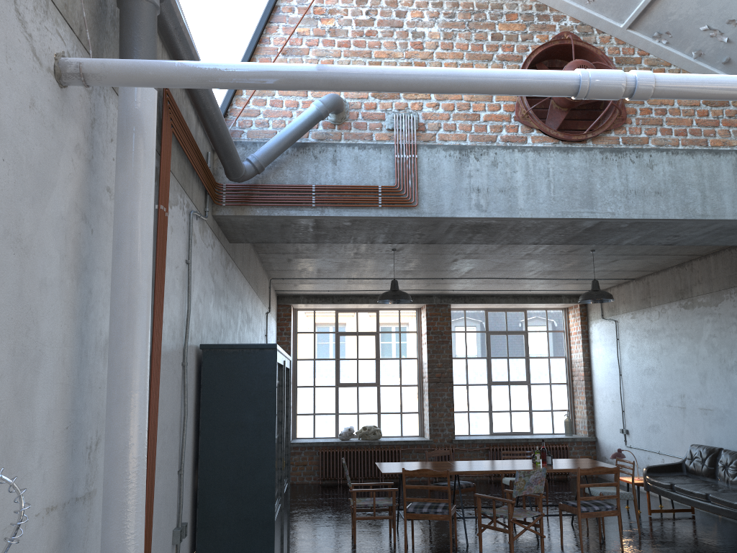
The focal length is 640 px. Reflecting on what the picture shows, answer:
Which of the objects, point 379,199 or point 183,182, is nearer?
point 183,182

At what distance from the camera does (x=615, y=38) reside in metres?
6.12

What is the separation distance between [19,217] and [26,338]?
0.38 m

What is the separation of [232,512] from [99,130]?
2.96 meters

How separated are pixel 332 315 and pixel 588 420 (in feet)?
19.8

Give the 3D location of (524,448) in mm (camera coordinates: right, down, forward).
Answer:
(3260, 3606, 13354)

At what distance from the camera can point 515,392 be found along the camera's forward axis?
14534 mm

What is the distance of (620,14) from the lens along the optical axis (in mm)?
5854

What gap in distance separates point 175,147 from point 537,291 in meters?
10.6

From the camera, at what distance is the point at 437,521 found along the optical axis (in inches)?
368

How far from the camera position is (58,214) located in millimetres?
2258

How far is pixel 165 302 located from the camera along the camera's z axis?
3.81 m

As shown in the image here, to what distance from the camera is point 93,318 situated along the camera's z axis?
8.54 ft

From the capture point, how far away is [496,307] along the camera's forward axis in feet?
47.7

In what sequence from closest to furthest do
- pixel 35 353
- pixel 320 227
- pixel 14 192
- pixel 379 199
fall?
pixel 14 192 < pixel 35 353 < pixel 379 199 < pixel 320 227

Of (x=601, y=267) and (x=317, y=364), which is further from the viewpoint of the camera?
(x=317, y=364)

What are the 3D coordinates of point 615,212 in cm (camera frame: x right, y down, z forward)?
(220, -57, 571)

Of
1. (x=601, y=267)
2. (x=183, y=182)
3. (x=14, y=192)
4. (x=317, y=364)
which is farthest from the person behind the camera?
(x=317, y=364)

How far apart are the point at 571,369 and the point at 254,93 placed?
11176mm

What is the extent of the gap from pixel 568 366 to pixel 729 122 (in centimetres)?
937

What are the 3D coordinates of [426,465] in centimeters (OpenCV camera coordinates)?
(79, 257, 868)

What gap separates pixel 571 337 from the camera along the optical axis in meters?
14.7
